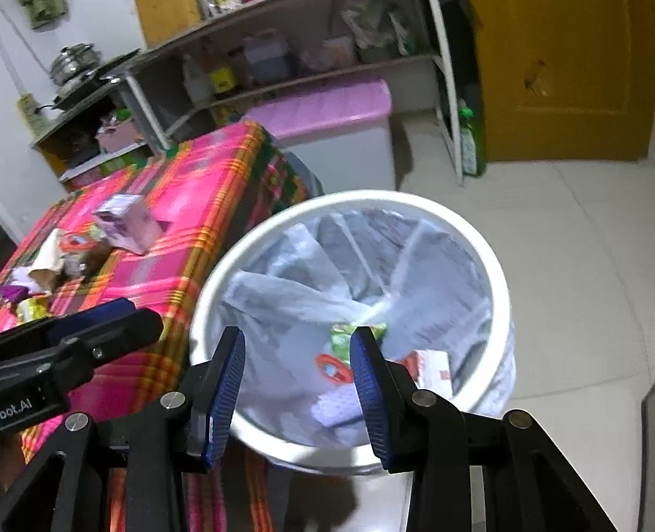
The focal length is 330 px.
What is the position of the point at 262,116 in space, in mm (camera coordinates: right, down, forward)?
(-220, -522, 1056)

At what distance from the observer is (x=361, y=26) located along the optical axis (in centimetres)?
88.6

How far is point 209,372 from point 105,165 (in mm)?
1531

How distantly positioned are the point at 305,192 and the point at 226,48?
94.8 cm

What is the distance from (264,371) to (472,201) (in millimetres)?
916

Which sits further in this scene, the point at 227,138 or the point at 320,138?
the point at 320,138

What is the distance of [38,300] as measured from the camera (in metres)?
0.284

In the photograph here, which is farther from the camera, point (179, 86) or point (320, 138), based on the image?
point (179, 86)

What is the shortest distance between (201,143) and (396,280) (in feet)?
1.233

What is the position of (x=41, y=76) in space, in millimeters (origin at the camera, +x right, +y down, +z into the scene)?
(-1421, -961, 973)

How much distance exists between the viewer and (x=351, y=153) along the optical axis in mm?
955

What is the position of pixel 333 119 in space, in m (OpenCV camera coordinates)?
(0.024, -0.414, 0.877)

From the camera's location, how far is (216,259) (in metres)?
0.303

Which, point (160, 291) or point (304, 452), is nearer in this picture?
point (304, 452)

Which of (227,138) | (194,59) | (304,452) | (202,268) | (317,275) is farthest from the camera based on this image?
(194,59)

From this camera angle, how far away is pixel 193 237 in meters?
0.296

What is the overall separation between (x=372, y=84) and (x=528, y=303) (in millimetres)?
843

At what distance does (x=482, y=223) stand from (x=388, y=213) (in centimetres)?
72.2

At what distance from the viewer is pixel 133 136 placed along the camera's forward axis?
3.313 ft

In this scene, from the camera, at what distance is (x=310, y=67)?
1.058 meters

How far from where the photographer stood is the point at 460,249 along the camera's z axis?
262 millimetres

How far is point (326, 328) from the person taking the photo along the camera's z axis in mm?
379

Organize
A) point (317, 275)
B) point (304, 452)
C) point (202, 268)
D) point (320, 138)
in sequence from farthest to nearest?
point (320, 138), point (317, 275), point (202, 268), point (304, 452)
